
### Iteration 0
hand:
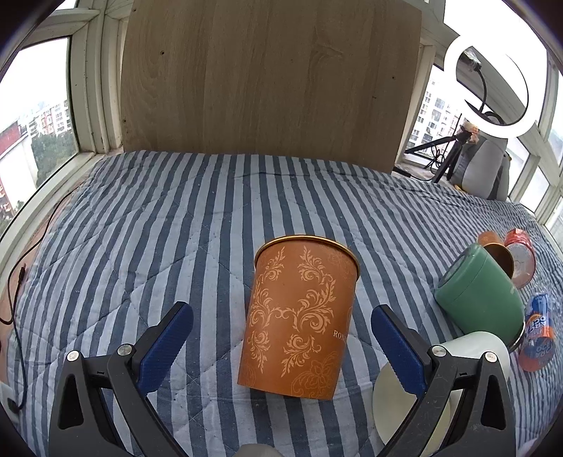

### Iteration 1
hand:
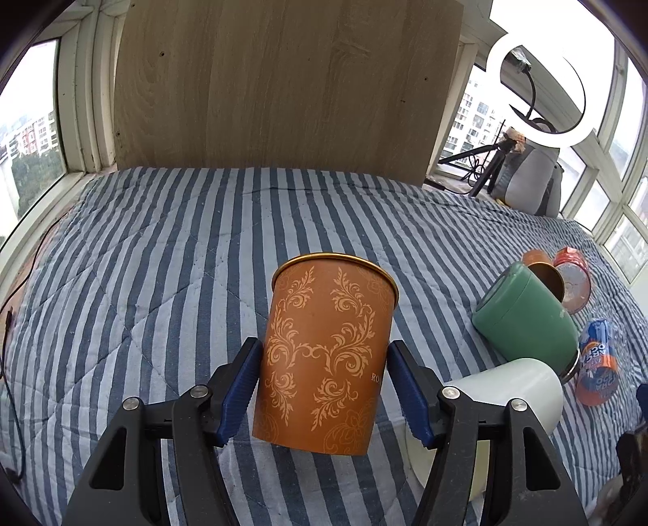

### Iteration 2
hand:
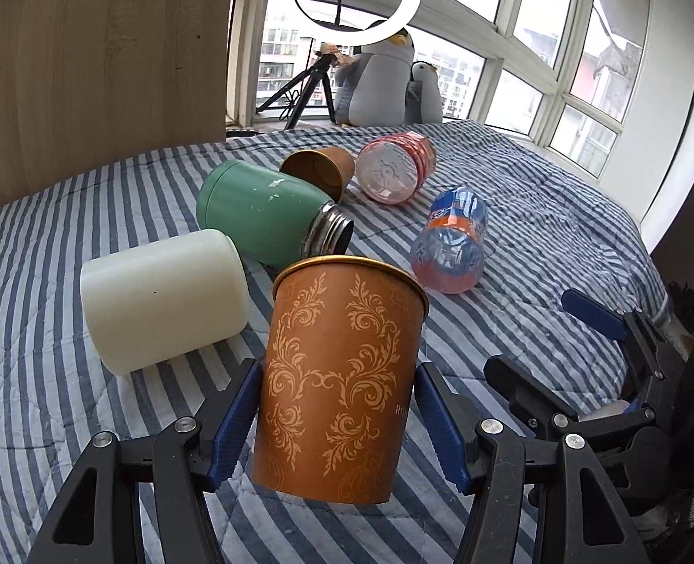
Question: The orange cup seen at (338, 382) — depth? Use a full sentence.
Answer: The distance from the camera to the orange cup seen at (338, 382) comes out to 3.6 inches.

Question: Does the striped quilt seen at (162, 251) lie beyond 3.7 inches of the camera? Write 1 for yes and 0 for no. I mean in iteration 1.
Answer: 1

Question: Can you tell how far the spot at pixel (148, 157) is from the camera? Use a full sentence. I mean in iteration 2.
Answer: The spot at pixel (148, 157) appears at a camera distance of 14.3 inches.

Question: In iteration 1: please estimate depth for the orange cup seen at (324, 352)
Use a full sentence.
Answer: The orange cup seen at (324, 352) appears at a camera distance of 3.7 inches.

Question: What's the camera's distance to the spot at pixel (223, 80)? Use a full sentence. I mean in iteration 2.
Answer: The camera is separated from the spot at pixel (223, 80) by 15.9 inches.

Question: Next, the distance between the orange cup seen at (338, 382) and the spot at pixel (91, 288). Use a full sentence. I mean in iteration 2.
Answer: In the real scene, the orange cup seen at (338, 382) and the spot at pixel (91, 288) are separated by 5.4 inches, point to point.

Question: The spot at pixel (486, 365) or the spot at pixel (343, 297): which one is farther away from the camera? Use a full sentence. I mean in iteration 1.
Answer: Seen from the camera, of the spot at pixel (486, 365) and the spot at pixel (343, 297) the further one is the spot at pixel (486, 365).

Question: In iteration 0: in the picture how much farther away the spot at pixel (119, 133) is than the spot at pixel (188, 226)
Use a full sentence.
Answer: The range offset of the spot at pixel (119, 133) beyond the spot at pixel (188, 226) is 5.9 inches.

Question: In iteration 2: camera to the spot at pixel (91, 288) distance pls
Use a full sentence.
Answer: In camera coordinates, the spot at pixel (91, 288) has a depth of 4.6 inches.

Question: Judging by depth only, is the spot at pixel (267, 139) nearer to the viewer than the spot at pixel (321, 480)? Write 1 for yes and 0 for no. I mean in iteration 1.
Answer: 0

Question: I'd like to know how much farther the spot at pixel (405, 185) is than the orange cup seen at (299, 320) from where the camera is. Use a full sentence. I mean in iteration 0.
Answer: Along the optical axis, the spot at pixel (405, 185) is offset behind the orange cup seen at (299, 320) by 10.2 inches.

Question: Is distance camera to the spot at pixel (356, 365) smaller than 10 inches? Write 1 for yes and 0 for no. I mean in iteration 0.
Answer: 1

